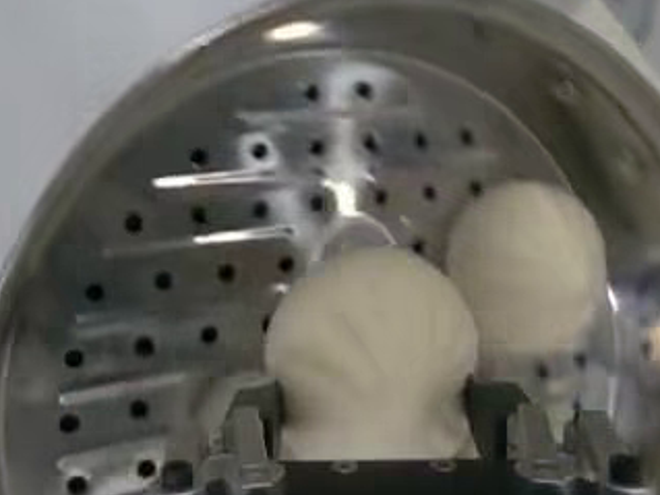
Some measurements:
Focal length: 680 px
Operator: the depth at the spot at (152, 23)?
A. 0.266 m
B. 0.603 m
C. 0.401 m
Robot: C. 0.401 m
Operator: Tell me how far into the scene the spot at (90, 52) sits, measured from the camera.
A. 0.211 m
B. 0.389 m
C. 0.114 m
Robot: B. 0.389 m
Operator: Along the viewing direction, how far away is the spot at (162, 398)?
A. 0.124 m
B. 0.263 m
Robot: B. 0.263 m
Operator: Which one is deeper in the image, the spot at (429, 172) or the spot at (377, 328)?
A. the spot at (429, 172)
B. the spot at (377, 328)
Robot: A. the spot at (429, 172)
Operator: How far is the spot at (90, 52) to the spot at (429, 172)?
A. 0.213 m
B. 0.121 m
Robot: A. 0.213 m
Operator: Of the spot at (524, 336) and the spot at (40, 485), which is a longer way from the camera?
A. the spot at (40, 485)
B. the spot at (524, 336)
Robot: B. the spot at (524, 336)
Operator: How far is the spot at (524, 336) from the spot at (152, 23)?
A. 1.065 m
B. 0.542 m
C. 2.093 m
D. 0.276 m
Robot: D. 0.276 m
